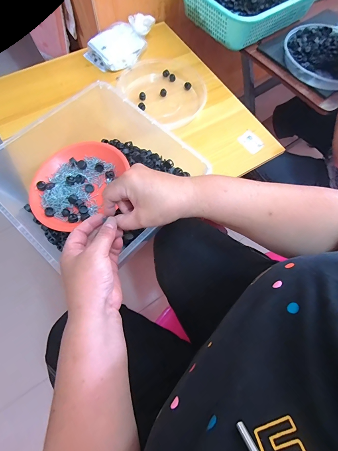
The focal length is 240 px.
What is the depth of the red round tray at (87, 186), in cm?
47.5
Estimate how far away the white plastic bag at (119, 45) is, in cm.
73.1
